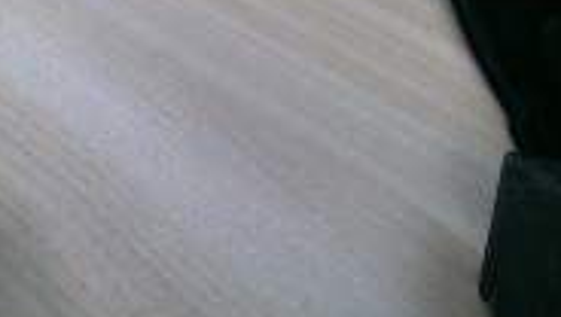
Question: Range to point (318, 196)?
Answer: 11 centimetres

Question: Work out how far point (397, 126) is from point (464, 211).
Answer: 2 centimetres

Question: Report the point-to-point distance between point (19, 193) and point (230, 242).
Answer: 3 centimetres

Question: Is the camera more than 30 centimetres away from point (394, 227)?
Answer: No

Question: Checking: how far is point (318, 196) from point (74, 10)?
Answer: 6 centimetres

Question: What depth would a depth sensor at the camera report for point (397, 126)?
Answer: 12 centimetres

